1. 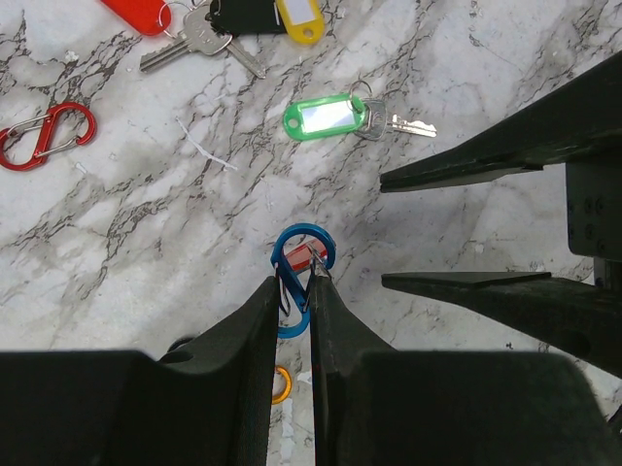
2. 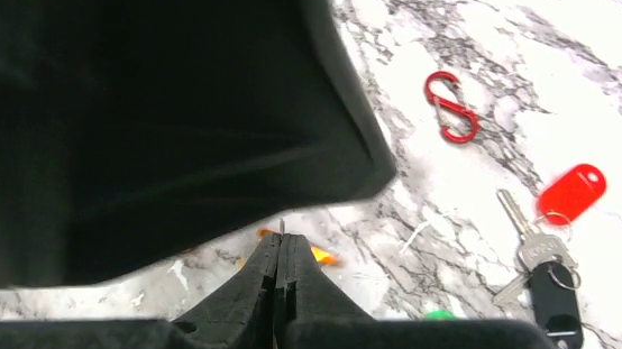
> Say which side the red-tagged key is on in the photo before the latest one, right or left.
Left
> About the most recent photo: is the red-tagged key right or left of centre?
Right
